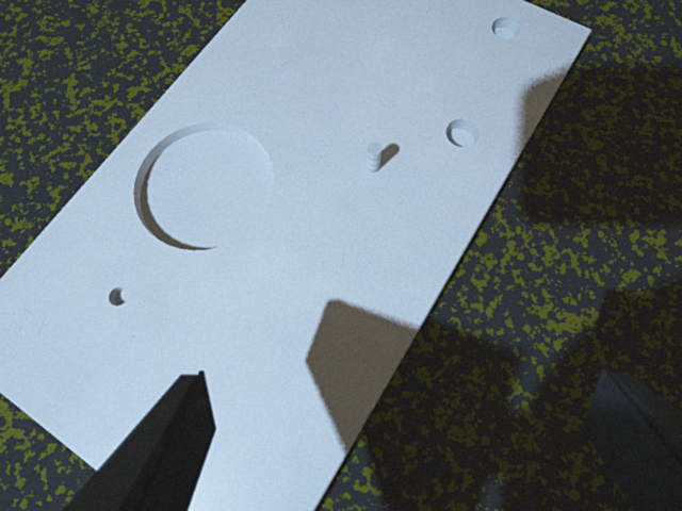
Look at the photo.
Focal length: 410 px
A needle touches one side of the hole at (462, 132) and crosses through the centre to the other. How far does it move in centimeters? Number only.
1.1

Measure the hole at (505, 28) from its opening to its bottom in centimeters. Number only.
0.5

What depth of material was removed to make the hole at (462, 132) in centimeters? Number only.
0.6

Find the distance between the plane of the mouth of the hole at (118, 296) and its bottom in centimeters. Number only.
0.3

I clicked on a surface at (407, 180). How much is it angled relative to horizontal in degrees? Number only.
0

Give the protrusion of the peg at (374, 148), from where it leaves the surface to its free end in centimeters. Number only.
1.2

